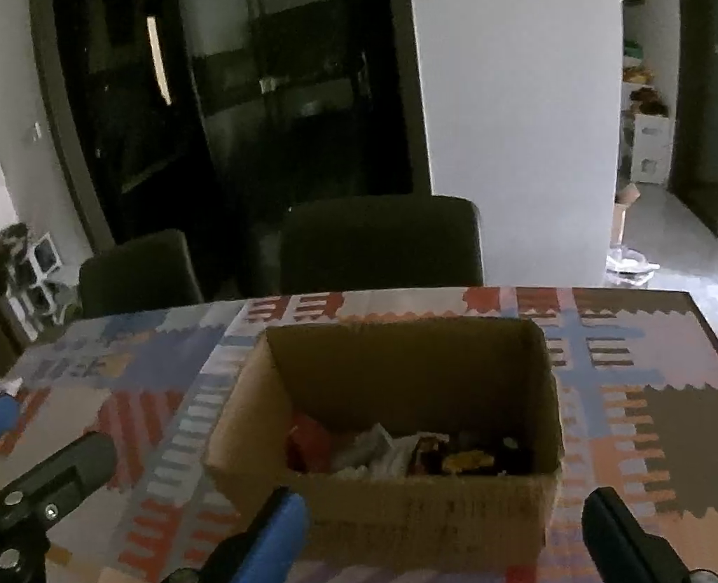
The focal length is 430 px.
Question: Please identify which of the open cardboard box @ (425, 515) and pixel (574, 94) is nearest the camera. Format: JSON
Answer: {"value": "open cardboard box @ (425, 515)"}

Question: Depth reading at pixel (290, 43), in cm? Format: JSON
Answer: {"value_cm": 129.9}

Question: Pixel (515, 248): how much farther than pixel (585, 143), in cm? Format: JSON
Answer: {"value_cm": 25.1}

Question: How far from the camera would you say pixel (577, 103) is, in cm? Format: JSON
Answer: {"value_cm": 110.4}

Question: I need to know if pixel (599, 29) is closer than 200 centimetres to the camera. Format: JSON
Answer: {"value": true}

